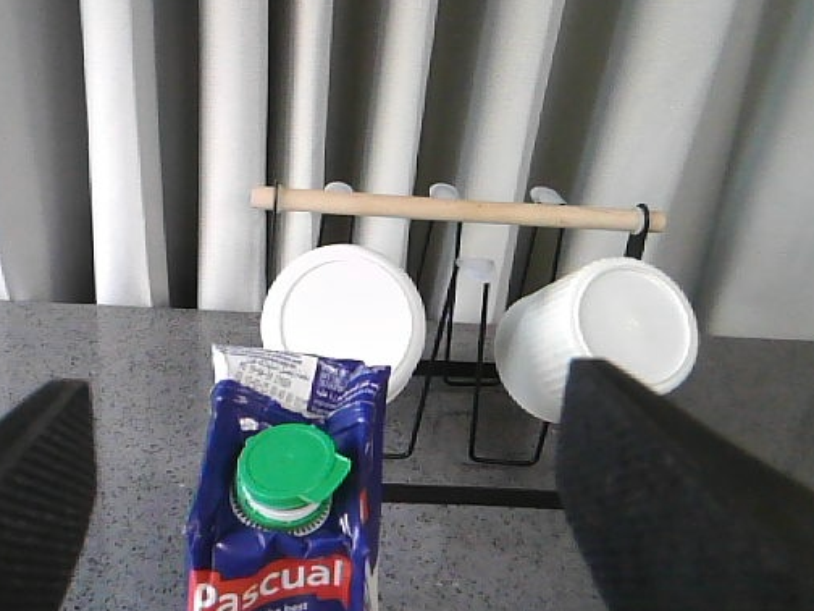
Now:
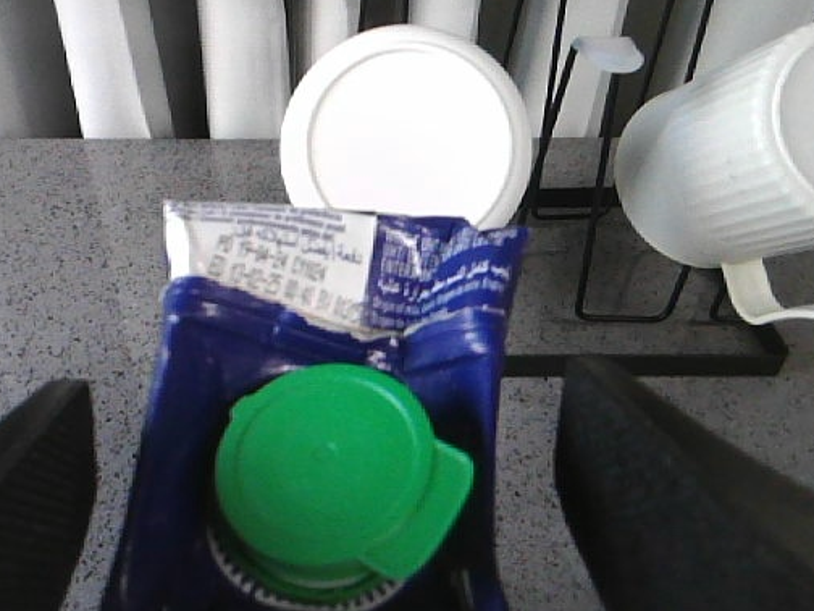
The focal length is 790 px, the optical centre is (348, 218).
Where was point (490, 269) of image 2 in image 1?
[370, 384]
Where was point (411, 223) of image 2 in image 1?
[335, 362]
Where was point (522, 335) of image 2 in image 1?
[430, 472]
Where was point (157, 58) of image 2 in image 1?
[165, 247]
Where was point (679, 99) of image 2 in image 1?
[528, 302]
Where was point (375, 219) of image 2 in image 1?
[317, 358]
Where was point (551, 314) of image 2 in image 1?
[454, 458]
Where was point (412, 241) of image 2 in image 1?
[335, 370]
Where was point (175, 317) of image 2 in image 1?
[220, 398]
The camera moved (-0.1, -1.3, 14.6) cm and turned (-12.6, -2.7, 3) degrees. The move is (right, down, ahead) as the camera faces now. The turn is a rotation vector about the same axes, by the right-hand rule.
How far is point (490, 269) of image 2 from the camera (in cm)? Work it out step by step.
Same point in image 1: (370, 384)
Lens distortion: small
With the camera's turn undone = (370, 384) rotated by (12.6, 2.7, -3) degrees = (411, 206)
Disparity in x = 411 − 490 = -79 px
Pixels from centre = 411 − 348 = 63 px
Depth = (focal length × move right − pixels from centre × move ahead) / disparity = (790 × (-0.1) − 63 × 14.6) / (-79) = (-79 − 919.8) / (-79) = -998.8 / (-79) = 12.6 cm
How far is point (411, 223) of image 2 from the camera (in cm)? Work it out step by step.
Same point in image 1: (335, 362)
Lens distortion: small
With the camera's turn undone = (335, 362) rotated by (12.6, 2.7, -3) degrees = (375, 186)
Disparity in y = 186 − 223 = -37 px
Pixels from centre = 186 − 218 = -32 px
Depth = (focal length × move down − pixels from centre × move ahead) / disparity = (790 × (-1.3) − (-32) × 14.6) / (-37) = (-1027 − (-467.2)) / (-37) = -559.8 / (-37) = 15.1 cm
